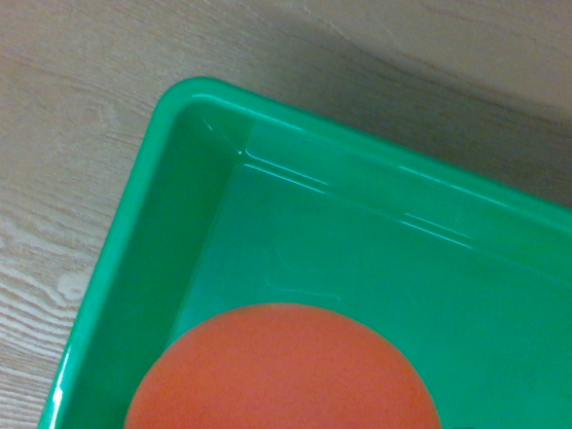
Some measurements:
<question>How far does the camera sit from the round orange fruit near (280, 390)? Use a full sentence.</question>
<answer>The camera is separated from the round orange fruit near (280, 390) by 4.8 in.</answer>
<question>Of the light wood-grain table near (45, 158) and the green plastic bin near (174, 117), which sits deeper in the scene? Use a full sentence.</question>
<answer>For the light wood-grain table near (45, 158) versus the green plastic bin near (174, 117), the deeper object is the light wood-grain table.</answer>
<question>Depth to the spot at (395, 138), please. Use a full sentence.</question>
<answer>Measured from the camera, the spot at (395, 138) is 17.5 in away.</answer>
<question>Between the spot at (313, 127) and the spot at (224, 299), which is nearer the lens? Use a full sentence.</question>
<answer>Depth-wise, of the spot at (224, 299) and the spot at (313, 127), the nearer is the spot at (313, 127).</answer>
<question>how about the spot at (362, 75), is it farther than 11 in from the camera
(yes/no)</question>
<answer>yes</answer>
<question>camera to the spot at (549, 413) distance pls
Use a full sentence.</question>
<answer>Measured from the camera, the spot at (549, 413) is 17.3 in away.</answer>
